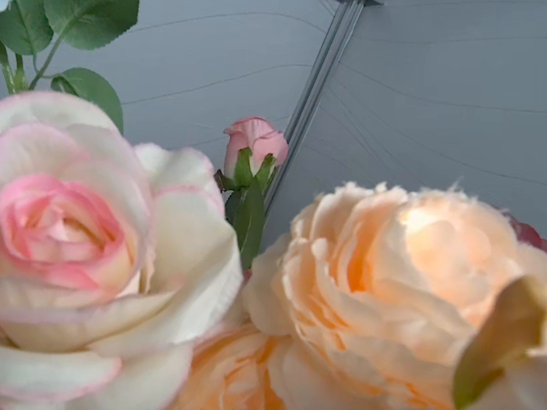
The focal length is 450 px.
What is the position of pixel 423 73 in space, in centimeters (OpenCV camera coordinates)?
(25.2, -21.1, 87.8)

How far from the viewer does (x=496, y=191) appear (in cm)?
79.0

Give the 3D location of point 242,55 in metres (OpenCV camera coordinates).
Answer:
(-0.063, -0.247, 0.836)

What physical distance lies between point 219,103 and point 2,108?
77.6 cm

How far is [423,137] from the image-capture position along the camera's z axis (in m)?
0.872

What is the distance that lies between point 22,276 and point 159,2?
68.0cm

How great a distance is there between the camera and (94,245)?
0.284 feet

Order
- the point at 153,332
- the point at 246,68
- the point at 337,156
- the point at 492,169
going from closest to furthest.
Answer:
the point at 153,332 < the point at 492,169 < the point at 246,68 < the point at 337,156

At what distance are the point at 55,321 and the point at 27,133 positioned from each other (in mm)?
40

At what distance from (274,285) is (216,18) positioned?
0.729 m

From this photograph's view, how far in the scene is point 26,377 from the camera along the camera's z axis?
0.240 ft

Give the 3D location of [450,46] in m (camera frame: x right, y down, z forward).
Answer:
(0.284, -0.241, 0.845)

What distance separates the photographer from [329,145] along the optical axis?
101.0 cm

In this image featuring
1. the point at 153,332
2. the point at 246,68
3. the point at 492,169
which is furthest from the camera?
the point at 246,68

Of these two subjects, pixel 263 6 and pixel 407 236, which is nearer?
pixel 407 236

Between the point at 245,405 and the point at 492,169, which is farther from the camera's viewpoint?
the point at 492,169

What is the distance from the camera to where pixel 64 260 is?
0.267 feet

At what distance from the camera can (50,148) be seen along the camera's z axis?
0.091m

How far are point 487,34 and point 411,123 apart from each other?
0.165 m

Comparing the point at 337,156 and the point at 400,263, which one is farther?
the point at 337,156

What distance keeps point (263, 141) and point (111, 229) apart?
0.287 m

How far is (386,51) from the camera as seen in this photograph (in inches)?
36.47

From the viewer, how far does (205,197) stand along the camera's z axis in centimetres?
10.2
